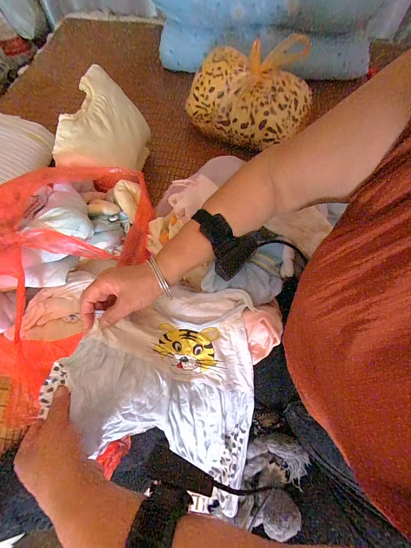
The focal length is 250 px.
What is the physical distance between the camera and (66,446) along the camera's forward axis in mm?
274

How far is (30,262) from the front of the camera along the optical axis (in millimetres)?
429

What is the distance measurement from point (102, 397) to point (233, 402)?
199 millimetres

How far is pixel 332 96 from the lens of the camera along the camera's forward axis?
66.4cm

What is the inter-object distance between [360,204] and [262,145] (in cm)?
59.1

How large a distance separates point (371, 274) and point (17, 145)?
849 millimetres

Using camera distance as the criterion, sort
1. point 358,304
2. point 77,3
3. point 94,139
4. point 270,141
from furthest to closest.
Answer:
1. point 77,3
2. point 270,141
3. point 94,139
4. point 358,304

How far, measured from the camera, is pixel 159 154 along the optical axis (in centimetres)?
77.1

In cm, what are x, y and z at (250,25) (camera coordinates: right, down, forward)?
(16.3, -89.7, 89.6)

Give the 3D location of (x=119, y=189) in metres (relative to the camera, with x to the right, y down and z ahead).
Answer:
(-0.172, -0.169, 0.494)

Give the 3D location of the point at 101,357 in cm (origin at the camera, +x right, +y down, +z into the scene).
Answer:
(-14.1, 11.2, 33.5)

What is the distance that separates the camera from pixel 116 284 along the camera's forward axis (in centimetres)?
32.4

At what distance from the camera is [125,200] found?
501 millimetres

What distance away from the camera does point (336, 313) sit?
0.236 m

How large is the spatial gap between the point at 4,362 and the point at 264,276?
0.431m

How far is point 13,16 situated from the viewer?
1267 millimetres

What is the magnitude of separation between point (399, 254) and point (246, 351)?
0.860 feet

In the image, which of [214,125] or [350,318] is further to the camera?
[214,125]

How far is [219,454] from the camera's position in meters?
0.398

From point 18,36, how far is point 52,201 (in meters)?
1.577

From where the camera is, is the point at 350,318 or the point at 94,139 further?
the point at 94,139

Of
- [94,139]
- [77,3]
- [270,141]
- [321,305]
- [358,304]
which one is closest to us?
[358,304]

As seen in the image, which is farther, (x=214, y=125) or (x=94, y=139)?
(x=214, y=125)
